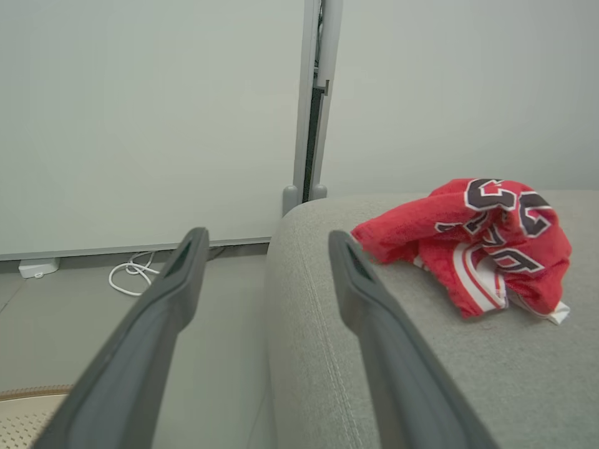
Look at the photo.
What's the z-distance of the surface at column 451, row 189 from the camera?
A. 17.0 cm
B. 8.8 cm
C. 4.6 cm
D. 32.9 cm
D
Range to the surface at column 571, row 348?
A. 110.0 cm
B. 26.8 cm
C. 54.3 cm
B
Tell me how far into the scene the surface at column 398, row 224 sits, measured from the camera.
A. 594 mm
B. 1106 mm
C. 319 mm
C
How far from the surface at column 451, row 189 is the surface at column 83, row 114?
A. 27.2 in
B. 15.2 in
A
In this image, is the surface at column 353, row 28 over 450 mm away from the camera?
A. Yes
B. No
A
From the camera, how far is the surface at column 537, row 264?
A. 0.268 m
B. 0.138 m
A
